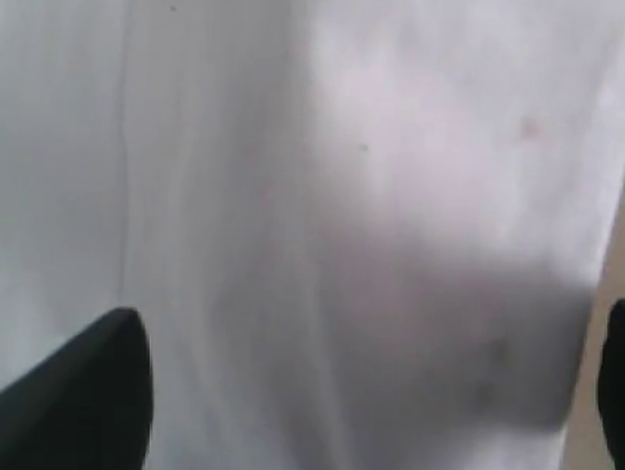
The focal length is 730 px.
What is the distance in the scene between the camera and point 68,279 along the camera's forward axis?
0.20 meters

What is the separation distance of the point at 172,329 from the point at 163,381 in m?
0.01

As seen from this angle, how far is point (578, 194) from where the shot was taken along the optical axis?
12.6cm

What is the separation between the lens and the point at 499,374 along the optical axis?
14.3 centimetres

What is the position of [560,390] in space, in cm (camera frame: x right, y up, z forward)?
(4.7, -2.9, 14.0)

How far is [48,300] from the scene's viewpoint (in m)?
0.20

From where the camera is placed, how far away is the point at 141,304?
0.19m

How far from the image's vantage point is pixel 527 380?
0.14 m

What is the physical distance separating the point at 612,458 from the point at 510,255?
0.131 ft

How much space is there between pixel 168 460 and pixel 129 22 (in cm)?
11.0

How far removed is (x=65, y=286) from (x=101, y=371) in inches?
4.20

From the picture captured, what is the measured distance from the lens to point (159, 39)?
165 millimetres

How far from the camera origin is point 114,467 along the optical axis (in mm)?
107

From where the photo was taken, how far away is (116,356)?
10.6 cm

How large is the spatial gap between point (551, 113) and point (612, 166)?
1.4 centimetres

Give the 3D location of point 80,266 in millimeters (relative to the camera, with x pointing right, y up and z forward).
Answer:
(-59, -8, 197)

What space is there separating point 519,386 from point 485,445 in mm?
16

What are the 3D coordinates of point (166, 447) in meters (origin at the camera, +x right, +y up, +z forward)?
(-0.036, -0.053, 0.196)
